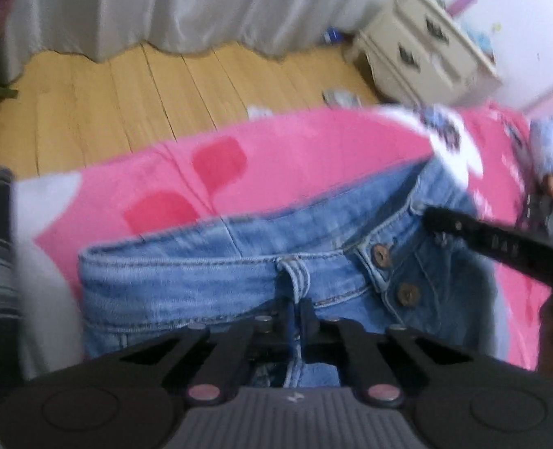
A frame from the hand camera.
[request] i need the depth for the jeans located at (210,279)
(in centimetres) Answer in a sentence.
[reply] From the viewpoint of this photo, the jeans located at (210,279) are 13.8 cm away.
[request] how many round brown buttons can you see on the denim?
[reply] two buttons
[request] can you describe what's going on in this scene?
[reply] a piece of blue denim clothing is lying on a bright pink patterned fabric, with the black gripper in front of it. behind that there's a plank floor, a pale curtain-like cloth and some blurry items at the upper right.
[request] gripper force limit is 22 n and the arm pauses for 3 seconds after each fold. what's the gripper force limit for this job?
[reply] 22 n
[request] Estimate how far from the lens the spot at pixel (404,8) is. (in centimetres) Answer in a sentence.
[reply] Seen from the camera, the spot at pixel (404,8) lies at a depth of 92.2 cm.
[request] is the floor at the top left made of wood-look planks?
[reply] yes, it has light brown planks that look like wood.
[request] From where this photo was taken, how far away is the spot at pixel (217,118)? (in centimetres) Answer in a sentence.
[reply] The spot at pixel (217,118) appears at a camera distance of 85.1 cm.
